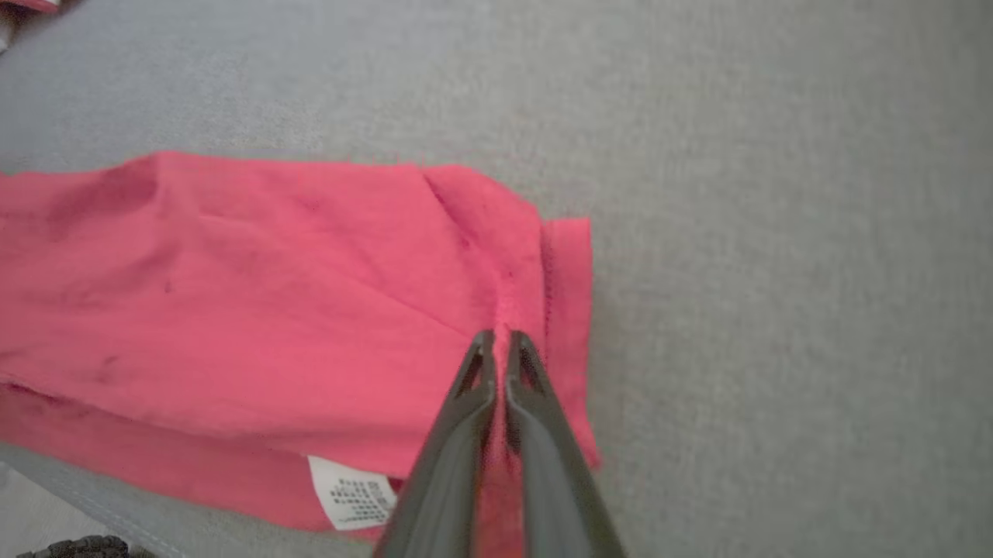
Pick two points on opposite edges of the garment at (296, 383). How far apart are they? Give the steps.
Physical span ≈ 15.5 cm
Endpoints: (289, 527), (307, 163)
Span in the image = √((307 − 289)² + (527 − 163)²) = 364 px
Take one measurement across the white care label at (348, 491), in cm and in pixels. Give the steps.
Physical span ≈ 2.6 cm
Endpoints: (338, 529), (355, 468)
Span in the image = √((355 − 338)² + (529 − 468)²) = 63 px
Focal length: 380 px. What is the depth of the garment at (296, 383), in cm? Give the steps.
Distance from the camera = focal length × physical span / span in the image = 380 × 15.5 / 364 = 16.2 cm
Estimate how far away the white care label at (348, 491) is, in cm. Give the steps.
Distance from the camera = focal length × physical span / span in the image = 380 × 2.6 / 63 = 15.7 cm
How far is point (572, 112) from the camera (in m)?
0.16
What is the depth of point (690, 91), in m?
0.16
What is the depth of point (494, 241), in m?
0.15
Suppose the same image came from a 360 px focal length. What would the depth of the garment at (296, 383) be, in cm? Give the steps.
Distance from the camera = focal length × physical span / span in the image = 360 × 15.5 / 364 = 15.3 cm
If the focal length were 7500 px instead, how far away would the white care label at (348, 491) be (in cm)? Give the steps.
Distance from the camera = focal length × physical span / span in the image = 7500 × 2.6 / 63 = 309.5 cm
